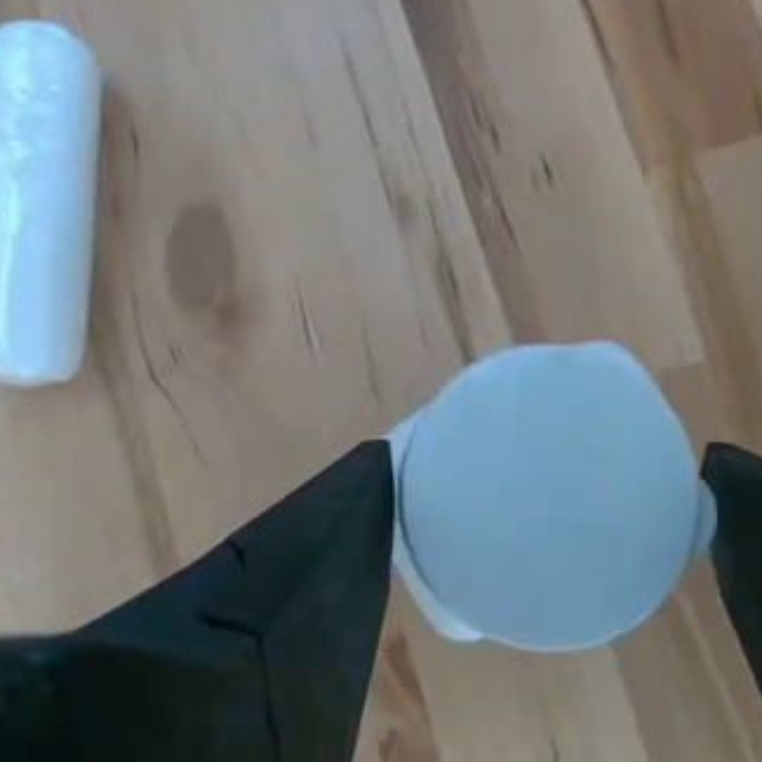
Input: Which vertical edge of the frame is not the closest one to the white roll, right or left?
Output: right
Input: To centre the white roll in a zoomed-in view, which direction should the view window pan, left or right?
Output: left
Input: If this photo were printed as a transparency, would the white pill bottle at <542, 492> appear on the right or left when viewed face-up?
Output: right
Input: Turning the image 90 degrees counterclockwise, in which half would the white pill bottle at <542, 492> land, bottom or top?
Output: top
